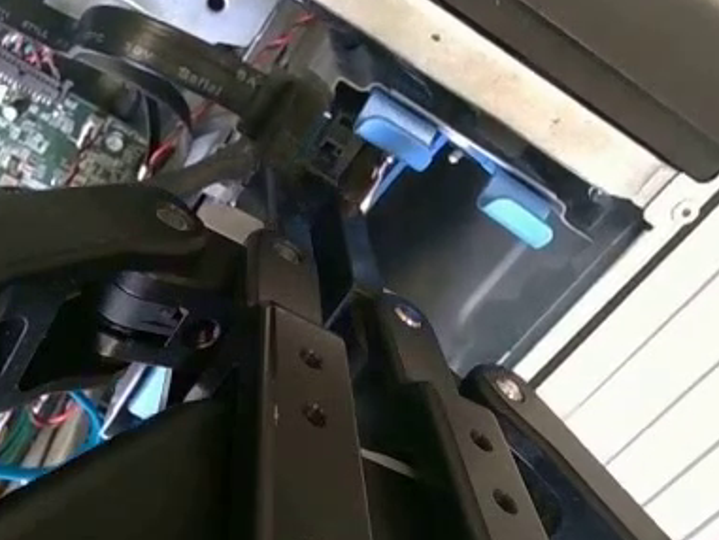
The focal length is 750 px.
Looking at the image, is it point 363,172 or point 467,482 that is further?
point 363,172

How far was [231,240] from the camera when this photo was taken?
0.400 feet

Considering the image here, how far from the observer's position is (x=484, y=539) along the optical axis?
0.08 meters

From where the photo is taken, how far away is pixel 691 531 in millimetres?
445

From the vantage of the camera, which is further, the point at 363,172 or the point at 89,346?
the point at 363,172

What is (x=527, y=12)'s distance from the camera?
130mm

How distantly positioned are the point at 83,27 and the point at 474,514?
0.284ft

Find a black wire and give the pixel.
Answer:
[174,65]

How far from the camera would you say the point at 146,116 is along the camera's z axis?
0.28m

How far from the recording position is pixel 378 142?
15.2 cm

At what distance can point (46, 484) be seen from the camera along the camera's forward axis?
6.8cm

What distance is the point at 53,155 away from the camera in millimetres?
288

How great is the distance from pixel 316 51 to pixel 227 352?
0.09 meters

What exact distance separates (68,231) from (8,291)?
14 millimetres

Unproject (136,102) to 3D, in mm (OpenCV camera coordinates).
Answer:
(-87, -66, 283)

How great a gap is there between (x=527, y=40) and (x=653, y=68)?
0.076 feet

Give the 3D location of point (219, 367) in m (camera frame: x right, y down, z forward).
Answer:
(-0.019, 0.013, 0.102)

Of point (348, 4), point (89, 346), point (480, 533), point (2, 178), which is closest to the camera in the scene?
point (480, 533)
